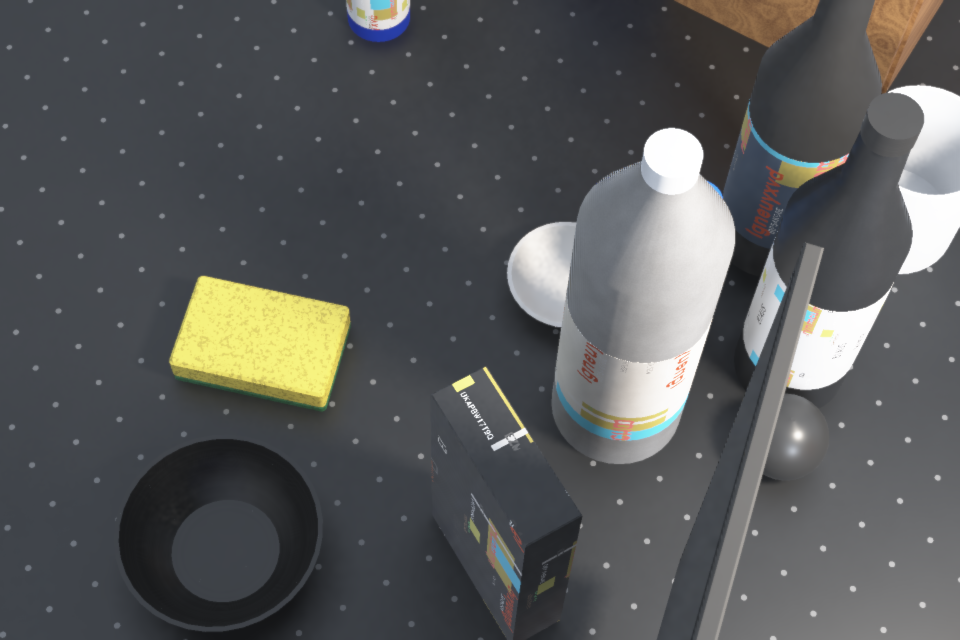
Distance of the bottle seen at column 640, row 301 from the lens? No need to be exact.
90cm
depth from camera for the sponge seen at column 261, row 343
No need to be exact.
111cm
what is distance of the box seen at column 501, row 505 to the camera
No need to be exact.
88cm
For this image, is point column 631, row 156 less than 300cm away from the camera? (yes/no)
Yes
